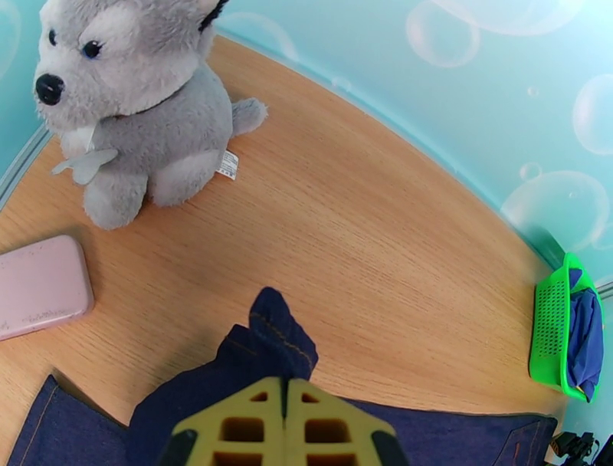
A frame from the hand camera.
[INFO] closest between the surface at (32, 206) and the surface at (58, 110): the surface at (58, 110)
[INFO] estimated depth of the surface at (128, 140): 18 centimetres
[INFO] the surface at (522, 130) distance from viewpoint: 37 centimetres
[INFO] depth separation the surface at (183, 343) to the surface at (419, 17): 5 centimetres
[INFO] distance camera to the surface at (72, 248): 21 centimetres
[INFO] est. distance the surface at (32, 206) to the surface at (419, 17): 48 centimetres
